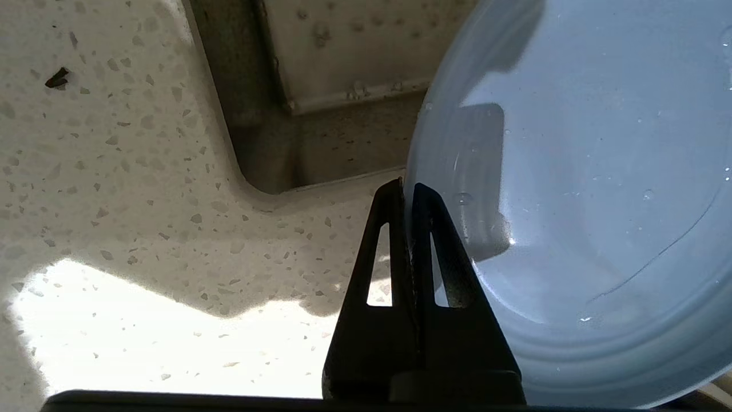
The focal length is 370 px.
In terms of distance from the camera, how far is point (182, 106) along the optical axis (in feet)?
0.404

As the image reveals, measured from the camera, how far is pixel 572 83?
131mm

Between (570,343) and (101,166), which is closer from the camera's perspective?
(101,166)

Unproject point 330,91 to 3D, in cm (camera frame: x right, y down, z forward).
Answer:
(-3.3, -10.9, 33.9)

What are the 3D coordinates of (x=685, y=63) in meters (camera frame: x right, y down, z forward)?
(0.116, -0.054, 0.134)

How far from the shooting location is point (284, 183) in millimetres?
143

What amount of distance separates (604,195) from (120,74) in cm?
18.5

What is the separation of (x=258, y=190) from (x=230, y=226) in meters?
0.017

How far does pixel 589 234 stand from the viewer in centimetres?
16.1

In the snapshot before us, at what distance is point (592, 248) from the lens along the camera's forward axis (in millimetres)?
164

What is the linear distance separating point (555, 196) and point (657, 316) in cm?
9.0

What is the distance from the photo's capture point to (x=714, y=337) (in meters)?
0.172

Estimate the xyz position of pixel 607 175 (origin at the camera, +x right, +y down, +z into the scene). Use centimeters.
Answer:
(9.8, -1.4, 15.1)

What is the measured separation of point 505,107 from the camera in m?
0.129

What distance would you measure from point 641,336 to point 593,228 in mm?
66

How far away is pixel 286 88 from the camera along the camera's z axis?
1.085 feet

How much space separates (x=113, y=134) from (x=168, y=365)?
9.0 cm

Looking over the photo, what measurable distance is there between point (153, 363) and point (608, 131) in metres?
0.199

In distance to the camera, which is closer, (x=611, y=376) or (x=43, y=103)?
(x=43, y=103)

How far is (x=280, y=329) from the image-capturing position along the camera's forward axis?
15.4 cm

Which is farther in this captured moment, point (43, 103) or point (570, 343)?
point (570, 343)
